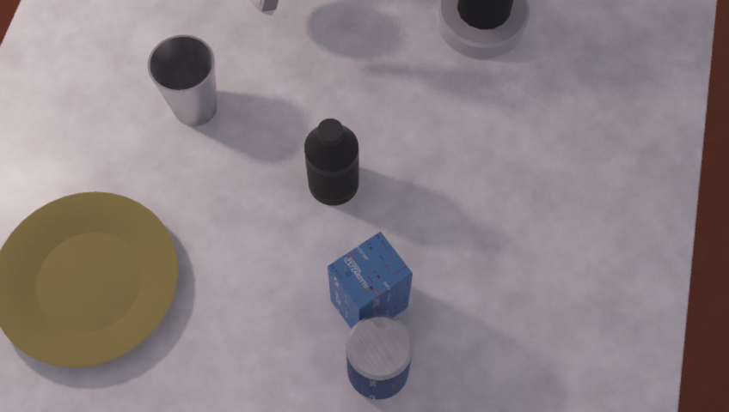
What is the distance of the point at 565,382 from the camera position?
1.134 metres

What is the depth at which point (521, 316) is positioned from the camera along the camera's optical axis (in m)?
1.167

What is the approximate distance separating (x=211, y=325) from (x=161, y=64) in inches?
13.40

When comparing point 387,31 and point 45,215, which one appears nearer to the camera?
point 45,215

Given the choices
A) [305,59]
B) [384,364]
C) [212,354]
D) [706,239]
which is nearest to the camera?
[384,364]

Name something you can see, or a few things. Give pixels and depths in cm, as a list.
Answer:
- bottle [332, 162]: 112.5 cm
- box [370, 281]: 104.8 cm

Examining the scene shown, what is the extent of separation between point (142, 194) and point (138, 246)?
0.076 meters

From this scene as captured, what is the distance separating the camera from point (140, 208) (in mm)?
1198

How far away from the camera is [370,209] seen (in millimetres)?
1223

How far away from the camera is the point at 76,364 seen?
111.7 cm

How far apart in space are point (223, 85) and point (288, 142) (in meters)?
0.127

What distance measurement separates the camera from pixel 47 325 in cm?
115.3

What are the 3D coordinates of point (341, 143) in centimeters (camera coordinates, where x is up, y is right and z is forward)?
(7.4, -2.7, 111.8)

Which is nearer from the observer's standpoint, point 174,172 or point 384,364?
point 384,364

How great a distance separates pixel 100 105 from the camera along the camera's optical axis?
128.4 centimetres

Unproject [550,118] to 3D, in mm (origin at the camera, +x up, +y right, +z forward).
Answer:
(119, 251, 1278)

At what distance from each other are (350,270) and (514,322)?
0.239 metres

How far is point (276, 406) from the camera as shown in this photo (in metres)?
1.122
